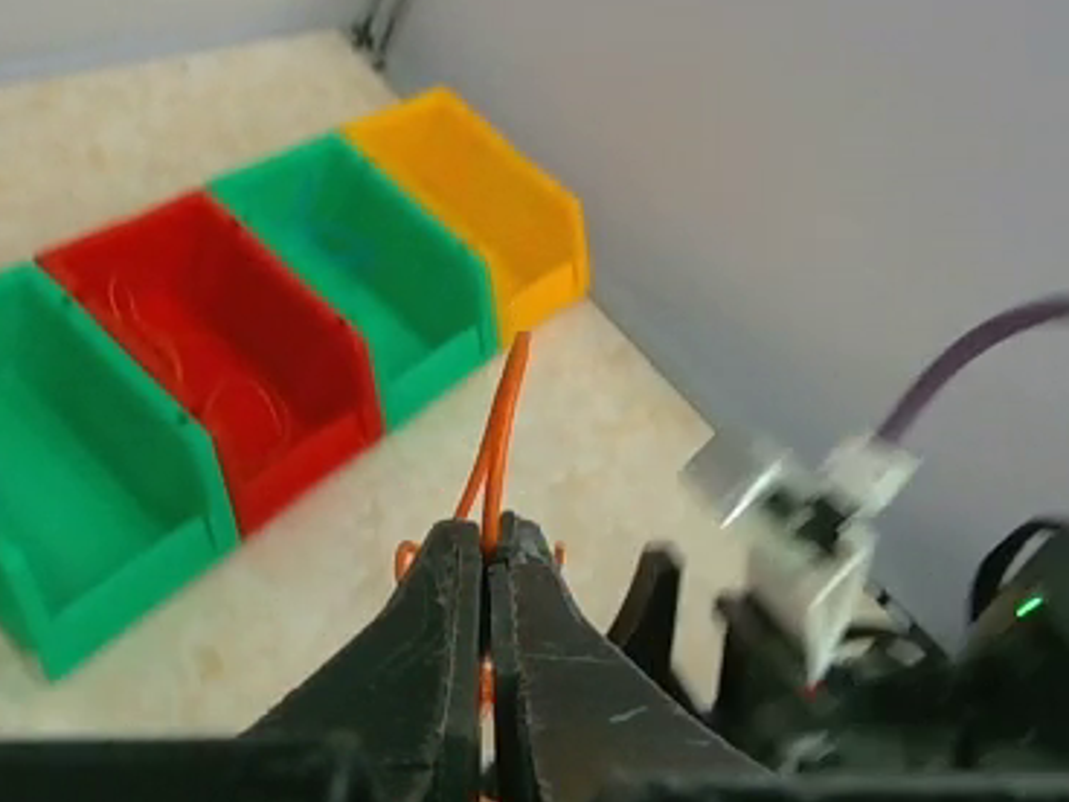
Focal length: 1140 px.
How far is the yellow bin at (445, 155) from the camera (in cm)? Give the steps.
True size ≈ 18.5 cm
Edges: (409, 99), (566, 305)
Apparent size = √((566 − 409)² + (305 − 99)²) = 259 px
Depth = focal length × true size ÷ apparent size = 1140 × 18.5 ÷ 259 = 81.4 cm
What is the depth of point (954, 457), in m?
0.811
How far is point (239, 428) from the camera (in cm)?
66.8
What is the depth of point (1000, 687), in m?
0.349
